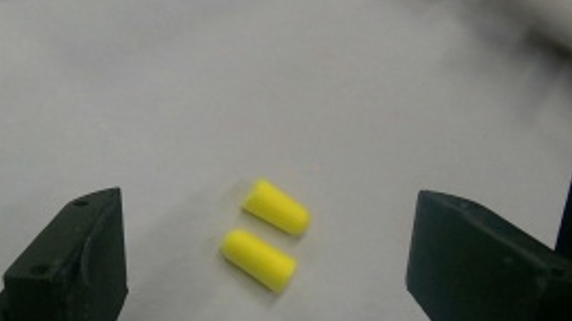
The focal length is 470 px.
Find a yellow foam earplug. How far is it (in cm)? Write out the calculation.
Pixel: (262, 262)
Edge pixels: (226, 241), (291, 279)
Size in pixels = sqrt((291 - 226)**2 + (279 - 241)**2) = 75 px
True size ~ 2.4 cm
Depth = focal length * true size / size in pixels = 470 * 2.4 / 75 = 15.0 cm
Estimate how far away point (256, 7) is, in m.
0.238
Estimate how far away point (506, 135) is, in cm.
26.8
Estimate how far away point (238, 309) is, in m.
0.152
